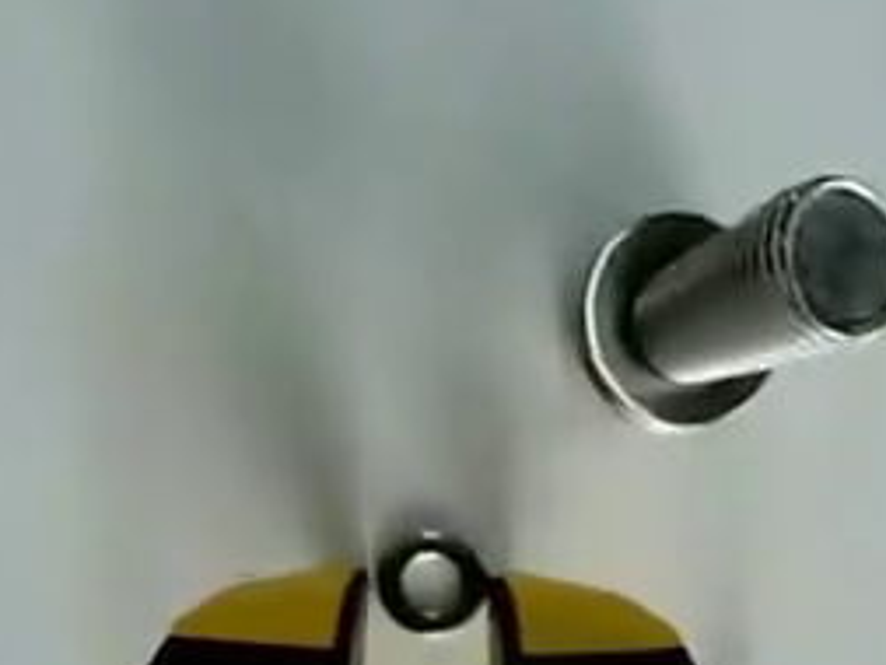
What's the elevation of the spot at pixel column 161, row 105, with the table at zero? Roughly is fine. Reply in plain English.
Relative to the table, the height of the spot at pixel column 161, row 105 is 0 millimetres.

